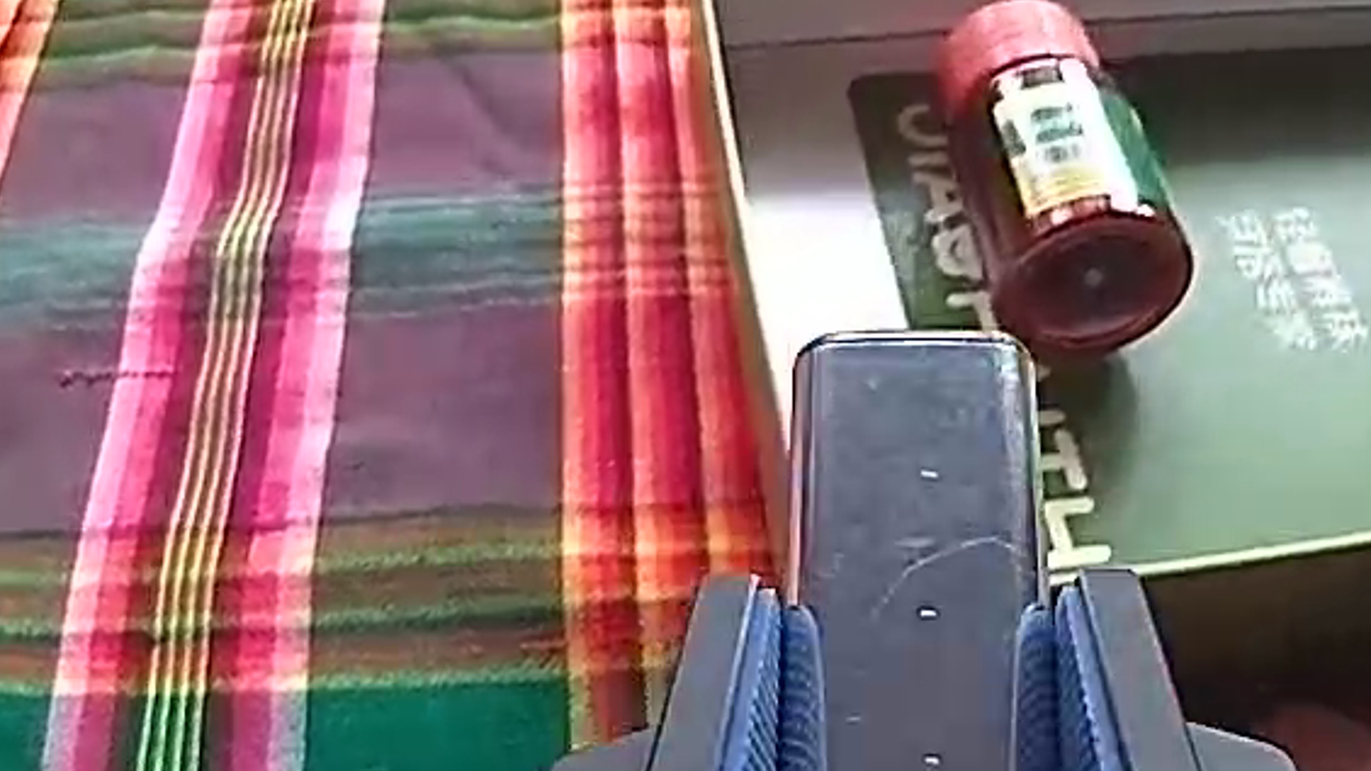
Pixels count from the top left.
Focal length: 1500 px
[request] Horizontal centring check: should the red-capped bottle move left or right, with the camera held still?
[reply] Left.
[request] Is the red-capped bottle too wide for gripper fingers that max out at 2 in?
[reply] No.
[request] In the photo, compared with the red-capped bottle, is the long black rectangular bar down or up?
[reply] Down.
[request] In camera depth, does carrying the red-capped bottle to the long black rectangular bar take it farther from the lens or closer to the lens?
[reply] Closer.
